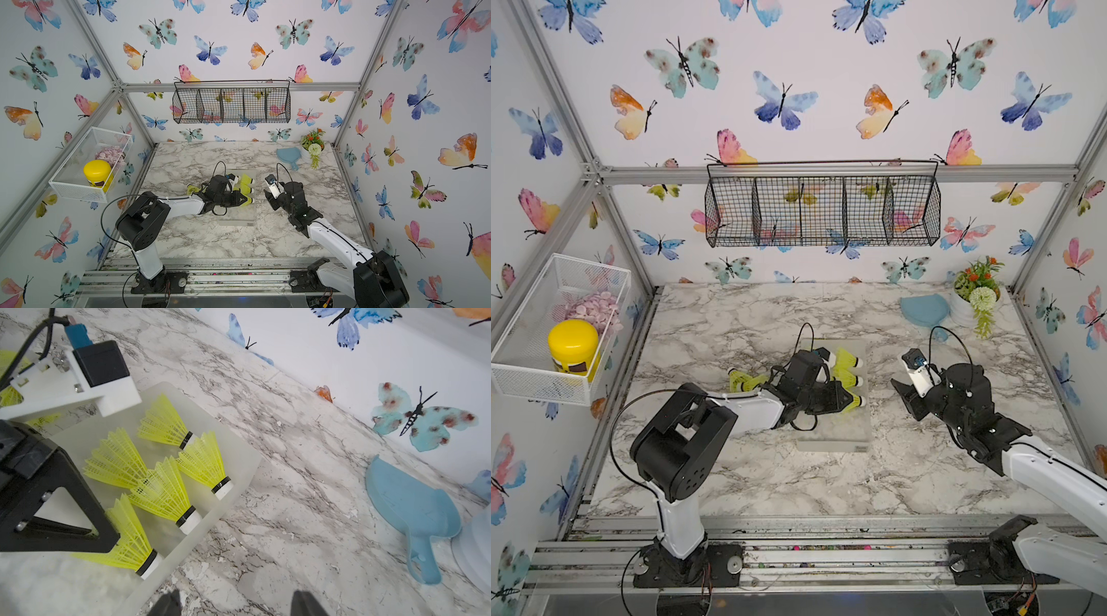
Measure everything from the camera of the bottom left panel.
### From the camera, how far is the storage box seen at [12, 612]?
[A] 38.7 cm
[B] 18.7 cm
B

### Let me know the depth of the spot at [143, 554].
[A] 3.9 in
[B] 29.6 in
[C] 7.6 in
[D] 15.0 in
C

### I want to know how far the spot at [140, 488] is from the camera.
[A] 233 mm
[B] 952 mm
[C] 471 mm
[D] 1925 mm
A

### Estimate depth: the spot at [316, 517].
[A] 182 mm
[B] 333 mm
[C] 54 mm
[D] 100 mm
B

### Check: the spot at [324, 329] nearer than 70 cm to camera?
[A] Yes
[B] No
A

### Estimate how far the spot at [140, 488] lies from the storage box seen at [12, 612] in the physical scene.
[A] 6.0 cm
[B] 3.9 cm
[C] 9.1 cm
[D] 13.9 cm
D

